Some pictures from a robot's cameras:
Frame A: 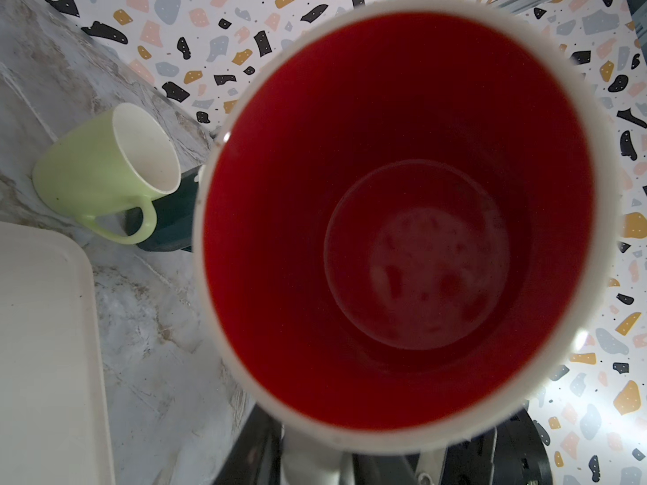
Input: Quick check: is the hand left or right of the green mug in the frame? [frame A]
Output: right
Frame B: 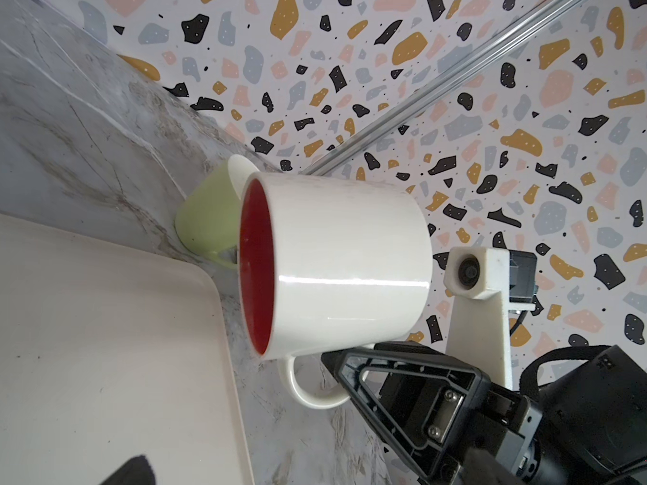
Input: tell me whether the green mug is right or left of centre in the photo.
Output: left
